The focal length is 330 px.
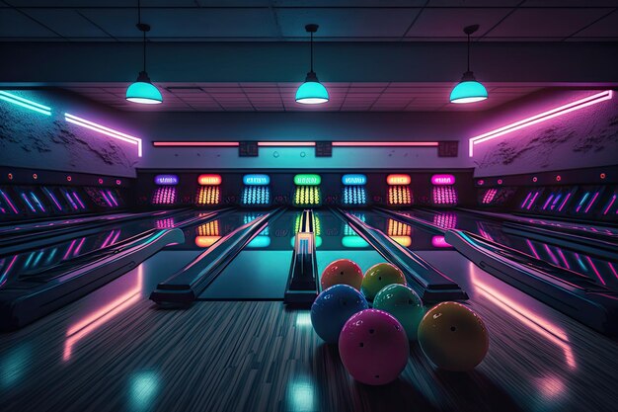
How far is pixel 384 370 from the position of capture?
913mm

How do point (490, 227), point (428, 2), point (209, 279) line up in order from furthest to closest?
point (490, 227) → point (428, 2) → point (209, 279)

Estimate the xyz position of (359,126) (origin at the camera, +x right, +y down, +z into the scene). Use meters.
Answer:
(1.09, -1.69, 6.98)

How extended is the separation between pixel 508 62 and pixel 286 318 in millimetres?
4730

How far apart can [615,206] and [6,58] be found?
7.91m

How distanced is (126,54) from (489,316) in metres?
5.09

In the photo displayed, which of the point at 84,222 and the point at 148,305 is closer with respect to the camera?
the point at 148,305

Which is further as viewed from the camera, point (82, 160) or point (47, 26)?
point (82, 160)

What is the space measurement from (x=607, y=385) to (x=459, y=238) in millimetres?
2095

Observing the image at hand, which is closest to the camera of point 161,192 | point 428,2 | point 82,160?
point 428,2

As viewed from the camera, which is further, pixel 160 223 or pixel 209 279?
pixel 160 223

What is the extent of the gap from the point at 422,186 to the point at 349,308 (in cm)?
642

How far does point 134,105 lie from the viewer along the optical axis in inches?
250

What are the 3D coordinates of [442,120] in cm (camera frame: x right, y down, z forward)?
(288, -185, 701)

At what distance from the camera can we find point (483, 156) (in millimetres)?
6770

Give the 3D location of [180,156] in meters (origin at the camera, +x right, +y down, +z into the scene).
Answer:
(-2.77, -1.06, 7.00)

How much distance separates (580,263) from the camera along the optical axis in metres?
2.26

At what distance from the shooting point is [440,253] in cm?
269

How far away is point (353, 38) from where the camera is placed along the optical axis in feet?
13.7

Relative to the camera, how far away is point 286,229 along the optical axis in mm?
4008

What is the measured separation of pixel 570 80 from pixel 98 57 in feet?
20.7

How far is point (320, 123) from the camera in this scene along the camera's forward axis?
6.98 m

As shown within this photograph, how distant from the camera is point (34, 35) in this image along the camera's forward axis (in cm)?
403
